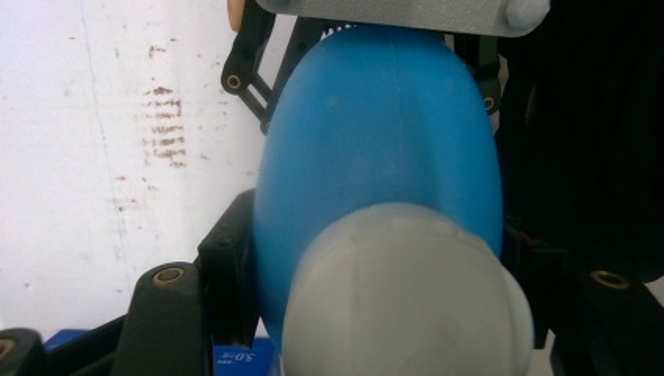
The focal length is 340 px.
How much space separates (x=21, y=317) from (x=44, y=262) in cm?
7.2

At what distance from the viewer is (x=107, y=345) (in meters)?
0.065

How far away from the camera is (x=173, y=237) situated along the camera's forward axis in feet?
1.151

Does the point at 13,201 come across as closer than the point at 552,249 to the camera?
No

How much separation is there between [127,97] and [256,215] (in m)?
0.305

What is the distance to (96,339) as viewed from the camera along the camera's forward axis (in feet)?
0.210

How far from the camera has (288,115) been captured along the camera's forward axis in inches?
3.19

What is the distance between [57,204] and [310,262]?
0.385 metres

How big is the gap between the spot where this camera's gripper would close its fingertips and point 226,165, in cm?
25.3

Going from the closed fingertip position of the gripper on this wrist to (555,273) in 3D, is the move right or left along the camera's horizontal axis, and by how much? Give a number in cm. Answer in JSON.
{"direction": "right", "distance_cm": 4.0}

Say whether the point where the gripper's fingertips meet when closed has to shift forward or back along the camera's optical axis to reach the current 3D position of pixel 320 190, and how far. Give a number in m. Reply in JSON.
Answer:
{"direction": "back", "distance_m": 0.041}

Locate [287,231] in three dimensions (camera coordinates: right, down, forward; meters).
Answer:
(-0.010, 0.009, 0.075)

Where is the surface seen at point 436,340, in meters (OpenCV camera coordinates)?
(0.016, 0.023, 0.051)

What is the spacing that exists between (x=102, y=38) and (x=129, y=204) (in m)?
0.156

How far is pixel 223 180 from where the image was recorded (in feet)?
1.116

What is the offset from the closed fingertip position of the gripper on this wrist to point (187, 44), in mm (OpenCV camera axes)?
(-143, -139, 196)

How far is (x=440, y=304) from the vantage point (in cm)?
5.3

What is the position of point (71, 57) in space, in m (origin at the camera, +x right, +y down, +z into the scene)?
(-0.237, -0.119, 0.306)

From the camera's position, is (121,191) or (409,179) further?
(121,191)

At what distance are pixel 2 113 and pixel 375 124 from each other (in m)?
0.400

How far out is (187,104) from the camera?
322 millimetres

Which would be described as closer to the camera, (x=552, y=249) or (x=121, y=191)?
(x=552, y=249)

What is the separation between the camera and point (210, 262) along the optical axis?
74mm

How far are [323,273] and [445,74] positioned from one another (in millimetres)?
54

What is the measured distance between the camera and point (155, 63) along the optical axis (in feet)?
1.023
